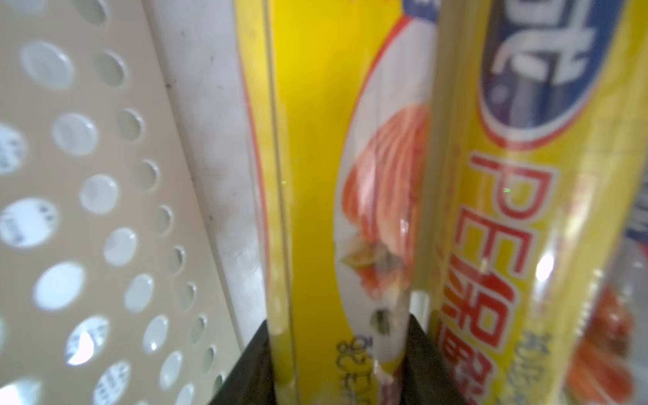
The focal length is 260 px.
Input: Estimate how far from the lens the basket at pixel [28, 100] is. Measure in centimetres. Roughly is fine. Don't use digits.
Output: five centimetres
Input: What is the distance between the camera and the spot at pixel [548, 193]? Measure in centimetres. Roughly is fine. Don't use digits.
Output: five centimetres
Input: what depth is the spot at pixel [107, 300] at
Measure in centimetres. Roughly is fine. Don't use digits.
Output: six centimetres
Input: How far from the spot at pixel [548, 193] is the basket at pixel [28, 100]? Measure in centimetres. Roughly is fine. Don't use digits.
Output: ten centimetres
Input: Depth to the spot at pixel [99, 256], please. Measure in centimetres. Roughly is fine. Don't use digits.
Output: six centimetres
